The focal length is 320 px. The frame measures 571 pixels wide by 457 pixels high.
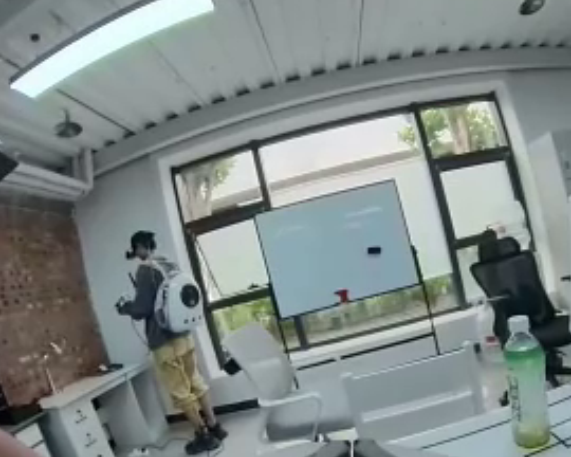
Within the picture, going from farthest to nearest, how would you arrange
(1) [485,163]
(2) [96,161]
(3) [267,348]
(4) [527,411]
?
1. (2) [96,161]
2. (1) [485,163]
3. (3) [267,348]
4. (4) [527,411]

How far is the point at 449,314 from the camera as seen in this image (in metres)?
2.775

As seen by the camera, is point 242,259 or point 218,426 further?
point 242,259

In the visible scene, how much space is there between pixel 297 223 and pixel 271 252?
0.316m

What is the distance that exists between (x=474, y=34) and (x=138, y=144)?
10.999 feet

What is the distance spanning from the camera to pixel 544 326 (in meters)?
1.546

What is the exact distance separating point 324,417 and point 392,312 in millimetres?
1840

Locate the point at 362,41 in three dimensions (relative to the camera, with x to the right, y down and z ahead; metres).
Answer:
(0.588, -1.597, 2.535)

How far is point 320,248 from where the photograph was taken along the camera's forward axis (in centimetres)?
256.7

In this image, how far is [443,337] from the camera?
261.1cm

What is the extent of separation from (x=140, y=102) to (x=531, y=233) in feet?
12.819

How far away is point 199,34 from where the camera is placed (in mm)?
2166

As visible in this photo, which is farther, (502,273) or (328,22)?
(328,22)

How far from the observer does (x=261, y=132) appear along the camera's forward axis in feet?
10.789

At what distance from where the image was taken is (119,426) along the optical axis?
8.378 ft

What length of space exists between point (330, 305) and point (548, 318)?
1.657m

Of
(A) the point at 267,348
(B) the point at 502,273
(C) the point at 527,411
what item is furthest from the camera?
(B) the point at 502,273

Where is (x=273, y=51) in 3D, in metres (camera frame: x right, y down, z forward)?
(-0.128, -1.423, 2.527)

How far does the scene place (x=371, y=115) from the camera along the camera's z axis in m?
3.231

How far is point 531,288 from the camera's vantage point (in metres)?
1.813

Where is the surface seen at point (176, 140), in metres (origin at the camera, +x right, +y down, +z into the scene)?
(-1.075, -0.870, 3.191)

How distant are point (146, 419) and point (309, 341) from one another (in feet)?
5.740

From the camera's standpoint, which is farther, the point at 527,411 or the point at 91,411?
the point at 91,411
